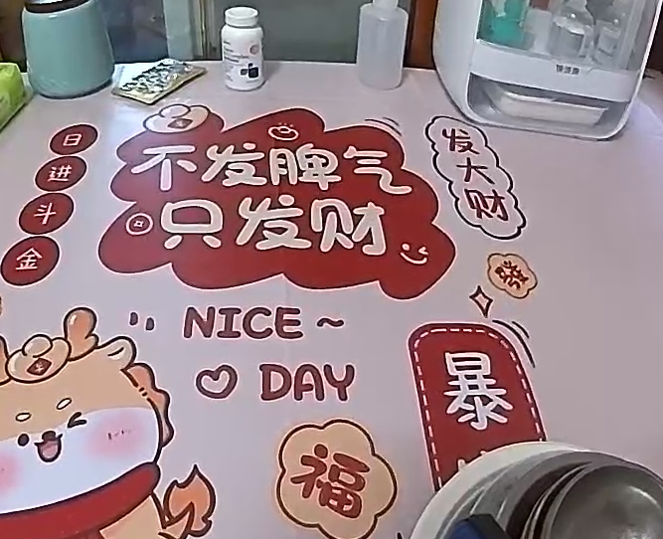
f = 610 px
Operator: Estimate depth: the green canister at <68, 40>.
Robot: about 66.9 cm
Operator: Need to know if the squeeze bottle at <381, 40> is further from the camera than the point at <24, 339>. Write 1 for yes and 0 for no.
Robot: 1
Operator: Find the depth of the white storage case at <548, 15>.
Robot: about 67.5 cm
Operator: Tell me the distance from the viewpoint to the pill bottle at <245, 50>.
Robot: about 71.2 cm
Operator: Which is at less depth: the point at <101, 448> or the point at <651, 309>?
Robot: the point at <101, 448>
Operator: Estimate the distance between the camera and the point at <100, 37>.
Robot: about 70.8 cm
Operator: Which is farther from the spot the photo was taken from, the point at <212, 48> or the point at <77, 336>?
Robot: the point at <212, 48>
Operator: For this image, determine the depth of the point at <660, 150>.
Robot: about 78.9 cm
